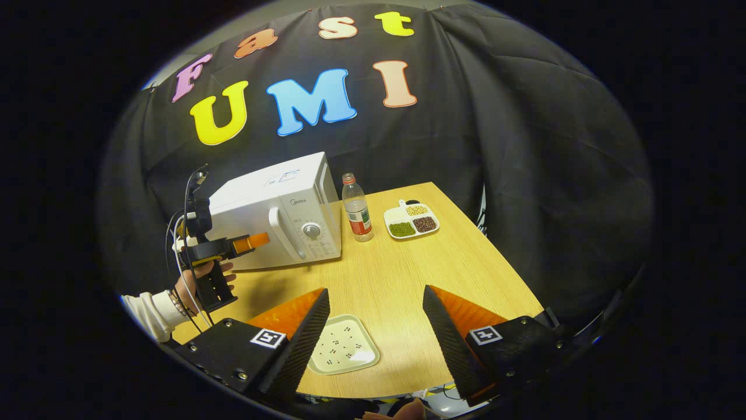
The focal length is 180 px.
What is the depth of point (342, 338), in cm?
28.5
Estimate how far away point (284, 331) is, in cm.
7.5
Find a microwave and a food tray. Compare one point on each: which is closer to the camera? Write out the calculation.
Microwave: at (281, 202), depth ≈ 35.9 cm
Food tray: at (394, 214), depth ≈ 60.3 cm
Depths: 35.9 < 60.3
Closer: microwave
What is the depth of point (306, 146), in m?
0.669
